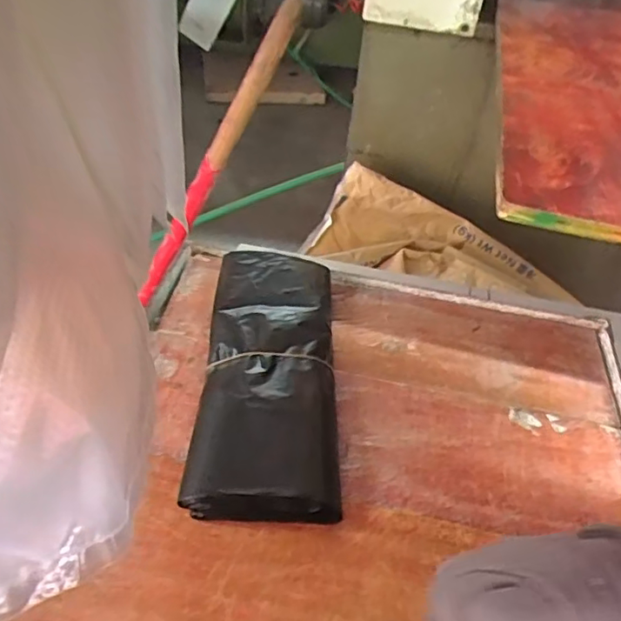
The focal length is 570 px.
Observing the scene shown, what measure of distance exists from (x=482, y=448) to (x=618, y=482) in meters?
0.12

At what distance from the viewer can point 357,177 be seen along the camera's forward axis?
0.95 metres

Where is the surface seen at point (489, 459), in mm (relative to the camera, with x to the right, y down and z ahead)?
(160, 133, 513)

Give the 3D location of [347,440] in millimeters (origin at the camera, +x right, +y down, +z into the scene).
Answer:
(33, 117, 516)

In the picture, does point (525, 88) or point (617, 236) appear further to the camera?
point (525, 88)

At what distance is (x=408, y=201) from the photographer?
3.218ft

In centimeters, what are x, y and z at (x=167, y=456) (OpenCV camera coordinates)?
(-12.0, 12.2, 48.2)

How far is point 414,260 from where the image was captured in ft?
3.19

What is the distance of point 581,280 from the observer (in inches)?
42.56

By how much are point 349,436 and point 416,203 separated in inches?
22.39

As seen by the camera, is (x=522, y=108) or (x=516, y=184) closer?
(x=516, y=184)

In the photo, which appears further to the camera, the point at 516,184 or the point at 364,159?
the point at 364,159

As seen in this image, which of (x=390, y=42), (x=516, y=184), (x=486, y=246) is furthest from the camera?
(x=486, y=246)

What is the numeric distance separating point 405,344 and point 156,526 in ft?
1.02

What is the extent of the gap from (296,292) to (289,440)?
0.626ft

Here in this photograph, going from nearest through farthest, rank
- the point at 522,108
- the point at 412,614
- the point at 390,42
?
the point at 412,614
the point at 522,108
the point at 390,42

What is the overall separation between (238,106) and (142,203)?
0.42m

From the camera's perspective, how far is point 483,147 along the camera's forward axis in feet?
3.42

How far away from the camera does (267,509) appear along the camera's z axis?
43.4cm

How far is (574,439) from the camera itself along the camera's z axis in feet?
1.77

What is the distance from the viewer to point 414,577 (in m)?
0.42

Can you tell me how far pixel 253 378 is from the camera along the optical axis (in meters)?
0.51

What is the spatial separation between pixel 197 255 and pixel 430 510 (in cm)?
39.7
